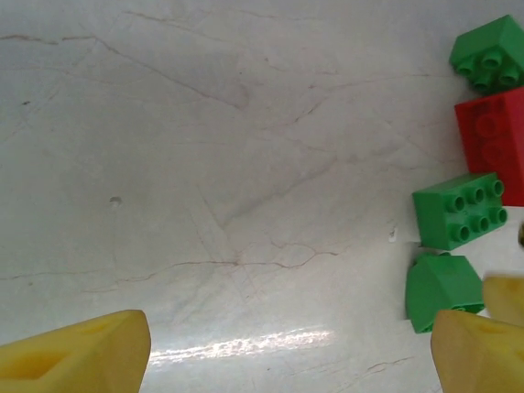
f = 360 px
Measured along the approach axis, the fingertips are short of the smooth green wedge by 7.0 centimetres.
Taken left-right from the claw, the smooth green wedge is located 7.6 centimetres right.
